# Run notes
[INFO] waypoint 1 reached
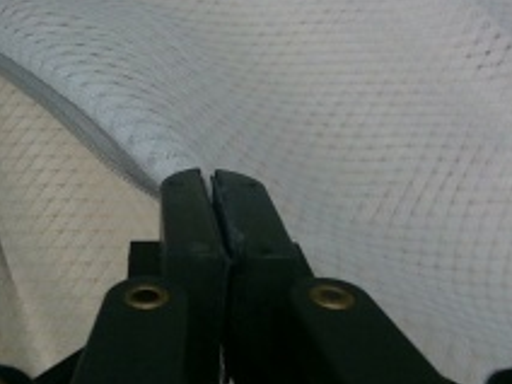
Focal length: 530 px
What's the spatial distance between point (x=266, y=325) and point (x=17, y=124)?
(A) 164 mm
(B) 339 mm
A
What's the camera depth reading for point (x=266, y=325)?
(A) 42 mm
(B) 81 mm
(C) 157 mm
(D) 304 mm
B
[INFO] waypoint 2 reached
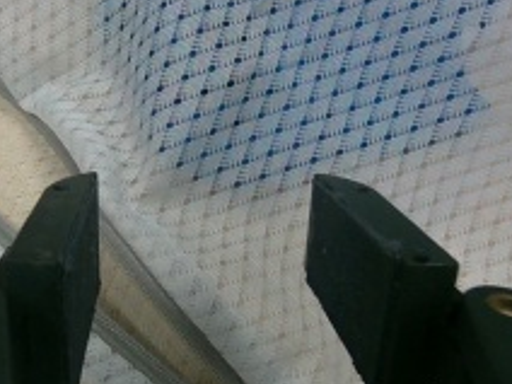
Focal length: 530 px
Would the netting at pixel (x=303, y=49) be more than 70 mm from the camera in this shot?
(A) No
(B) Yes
B
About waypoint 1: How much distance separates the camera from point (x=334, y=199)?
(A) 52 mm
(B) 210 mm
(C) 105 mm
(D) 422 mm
B
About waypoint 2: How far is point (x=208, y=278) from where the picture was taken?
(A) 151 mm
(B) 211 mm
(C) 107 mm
A
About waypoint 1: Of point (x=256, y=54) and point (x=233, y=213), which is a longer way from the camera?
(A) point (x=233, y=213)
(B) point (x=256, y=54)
B
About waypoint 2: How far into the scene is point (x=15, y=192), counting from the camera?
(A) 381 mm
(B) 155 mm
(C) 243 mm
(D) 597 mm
B
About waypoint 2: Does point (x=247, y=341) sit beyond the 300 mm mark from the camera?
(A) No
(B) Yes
A
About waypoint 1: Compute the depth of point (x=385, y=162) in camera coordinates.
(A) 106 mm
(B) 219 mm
B
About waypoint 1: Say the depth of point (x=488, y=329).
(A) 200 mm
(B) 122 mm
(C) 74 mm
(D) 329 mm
A
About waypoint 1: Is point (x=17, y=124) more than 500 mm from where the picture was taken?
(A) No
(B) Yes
A
